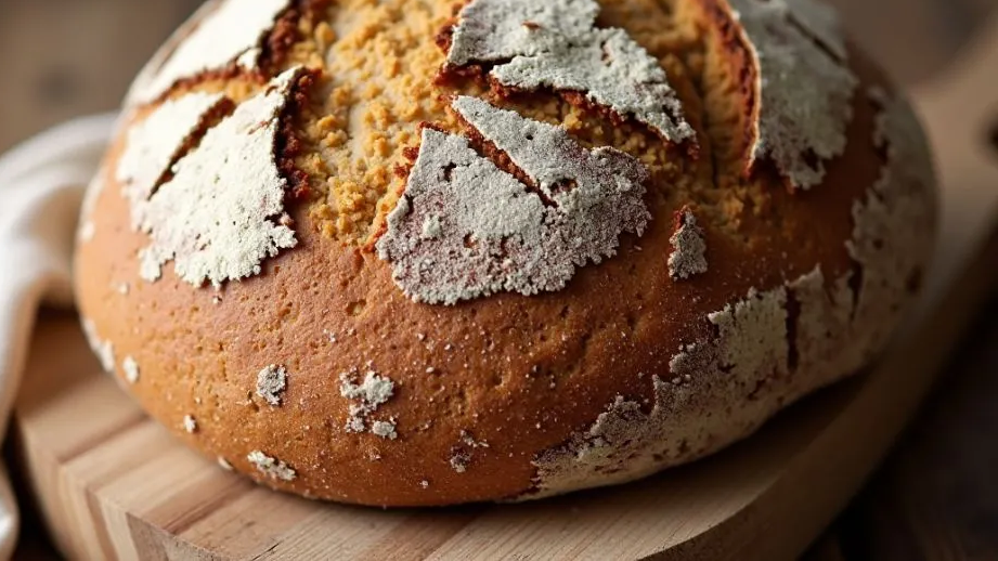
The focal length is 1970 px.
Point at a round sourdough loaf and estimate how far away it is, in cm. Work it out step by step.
Location: (499, 204)
Endpoints: (76, 262), (928, 158)
Apparent size = √((928 − 76)² + (262 − 158)²) = 858 px
Physical size ≈ 22.0 cm
Depth = focal length × physical size / apparent size = 1970 × 22.0 / 858 = 50.5 cm
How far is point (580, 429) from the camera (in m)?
0.488
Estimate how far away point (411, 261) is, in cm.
48.5
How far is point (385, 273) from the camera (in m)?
0.488
